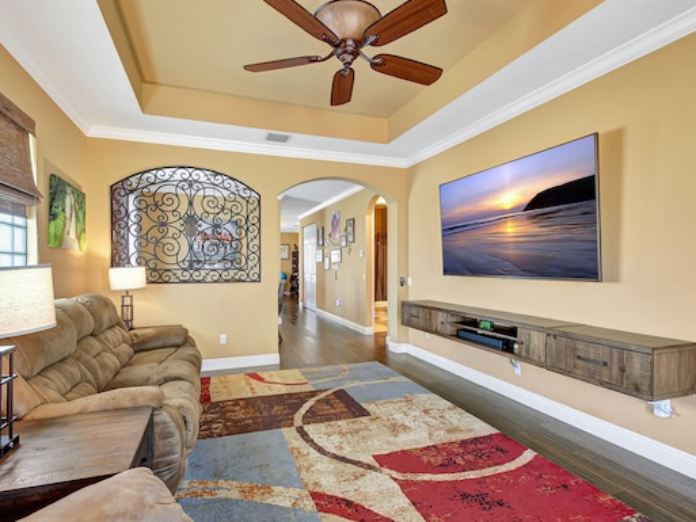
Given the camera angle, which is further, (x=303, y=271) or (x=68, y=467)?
(x=303, y=271)

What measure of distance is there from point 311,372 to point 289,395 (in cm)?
78

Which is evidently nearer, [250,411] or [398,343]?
[250,411]

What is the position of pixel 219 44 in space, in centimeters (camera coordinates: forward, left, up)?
(311, 106, 178)

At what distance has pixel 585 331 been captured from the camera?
2.74 meters

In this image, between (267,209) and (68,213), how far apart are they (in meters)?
2.07

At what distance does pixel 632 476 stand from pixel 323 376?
278 cm

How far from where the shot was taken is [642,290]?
2.64 meters

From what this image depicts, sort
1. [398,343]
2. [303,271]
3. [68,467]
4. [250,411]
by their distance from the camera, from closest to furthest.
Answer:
1. [68,467]
2. [250,411]
3. [398,343]
4. [303,271]

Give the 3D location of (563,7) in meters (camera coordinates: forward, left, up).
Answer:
(2.48, -1.38, 1.63)

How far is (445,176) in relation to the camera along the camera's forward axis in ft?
15.3

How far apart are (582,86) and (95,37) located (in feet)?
11.6

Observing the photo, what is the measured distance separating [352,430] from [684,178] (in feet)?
9.12

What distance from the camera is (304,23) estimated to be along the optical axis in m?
2.13

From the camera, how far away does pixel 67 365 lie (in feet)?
7.33

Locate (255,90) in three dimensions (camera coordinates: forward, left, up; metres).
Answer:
(3.93, 0.96, 1.77)

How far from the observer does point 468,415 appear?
3.22 meters

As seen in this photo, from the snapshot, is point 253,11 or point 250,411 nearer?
point 253,11

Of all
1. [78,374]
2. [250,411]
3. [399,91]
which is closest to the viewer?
[78,374]

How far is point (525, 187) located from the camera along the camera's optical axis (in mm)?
3288

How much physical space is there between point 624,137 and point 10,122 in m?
4.10

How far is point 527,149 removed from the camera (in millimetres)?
3529

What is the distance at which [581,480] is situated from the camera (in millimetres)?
2318
